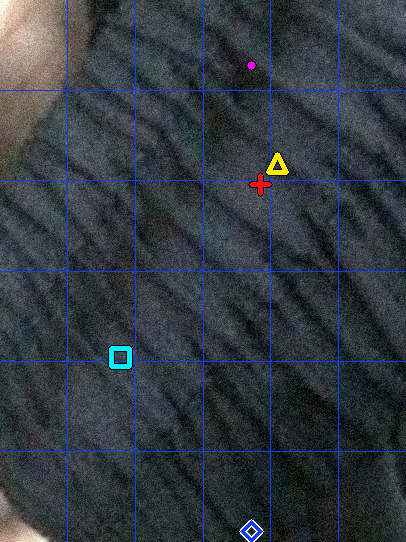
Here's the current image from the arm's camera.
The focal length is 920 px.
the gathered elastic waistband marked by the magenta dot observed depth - 89 mm
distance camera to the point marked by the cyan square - 101 mm
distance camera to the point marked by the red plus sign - 91 mm
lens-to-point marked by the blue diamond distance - 96 mm
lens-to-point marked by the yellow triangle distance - 90 mm
